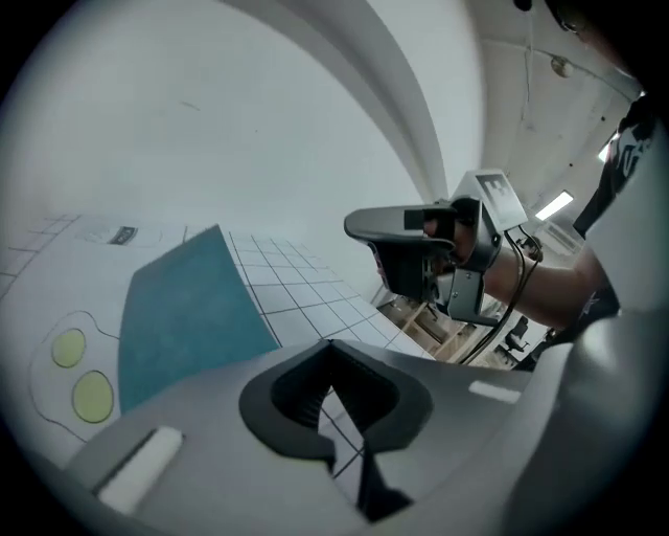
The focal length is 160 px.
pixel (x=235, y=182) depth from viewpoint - 0.357 meters
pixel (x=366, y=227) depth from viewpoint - 0.151 meters
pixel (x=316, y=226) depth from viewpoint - 0.622 meters
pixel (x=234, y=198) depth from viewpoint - 0.378 meters
